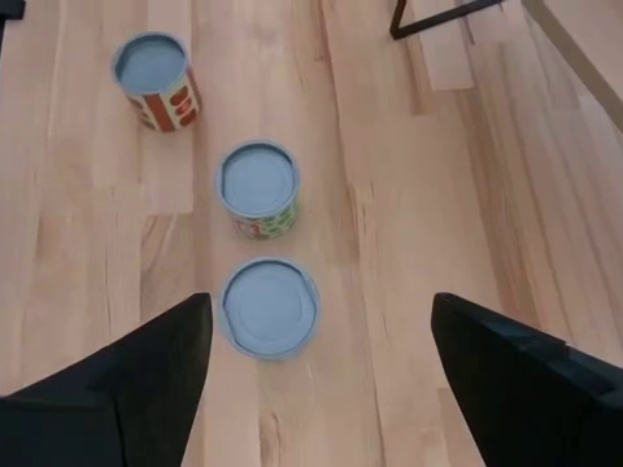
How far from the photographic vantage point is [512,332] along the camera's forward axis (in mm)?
83

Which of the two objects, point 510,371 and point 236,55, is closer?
point 510,371

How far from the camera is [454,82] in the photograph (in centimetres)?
41.9

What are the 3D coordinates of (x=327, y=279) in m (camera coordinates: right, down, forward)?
(0.013, 0.039, 0.355)

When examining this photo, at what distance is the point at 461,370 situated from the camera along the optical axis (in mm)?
94

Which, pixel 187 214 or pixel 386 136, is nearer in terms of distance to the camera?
pixel 187 214

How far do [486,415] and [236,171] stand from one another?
0.268m

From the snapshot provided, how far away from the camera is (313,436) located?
320 millimetres

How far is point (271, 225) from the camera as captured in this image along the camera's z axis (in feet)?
1.092

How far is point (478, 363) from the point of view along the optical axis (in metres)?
0.088

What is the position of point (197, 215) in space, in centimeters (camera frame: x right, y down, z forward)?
(-10.0, -1.6, 36.6)

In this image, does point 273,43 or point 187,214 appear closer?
point 187,214

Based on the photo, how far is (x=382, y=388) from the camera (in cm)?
33.3

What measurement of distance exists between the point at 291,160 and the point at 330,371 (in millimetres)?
169

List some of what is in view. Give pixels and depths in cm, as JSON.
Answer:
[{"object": "tomato can", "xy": [153, 78], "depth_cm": 34.7}, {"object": "veg can", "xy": [270, 308], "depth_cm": 26.7}]

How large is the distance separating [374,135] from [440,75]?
96mm

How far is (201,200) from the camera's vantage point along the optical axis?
0.370 meters

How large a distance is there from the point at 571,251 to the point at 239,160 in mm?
293
